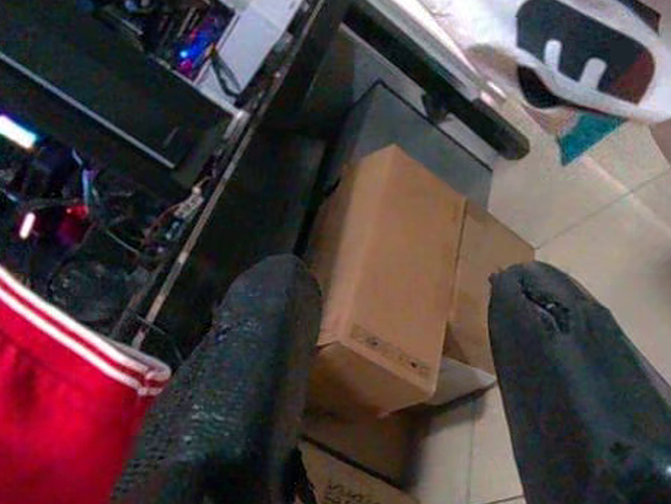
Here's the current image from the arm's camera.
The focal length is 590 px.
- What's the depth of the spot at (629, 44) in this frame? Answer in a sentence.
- Along the camera's viewing axis, the spot at (629, 44) is 14.3in out.
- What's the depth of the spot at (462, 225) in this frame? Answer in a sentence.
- Along the camera's viewing axis, the spot at (462, 225) is 46.9in out.
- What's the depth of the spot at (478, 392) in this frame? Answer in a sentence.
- Along the camera's viewing axis, the spot at (478, 392) is 47.6in out.
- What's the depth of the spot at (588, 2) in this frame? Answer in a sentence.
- Along the camera's viewing axis, the spot at (588, 2) is 14.1in out.
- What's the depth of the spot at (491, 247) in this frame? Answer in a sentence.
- Along the camera's viewing axis, the spot at (491, 247) is 48.0in out.
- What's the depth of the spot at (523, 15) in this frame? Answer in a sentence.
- Along the camera's viewing axis, the spot at (523, 15) is 14.3in out.
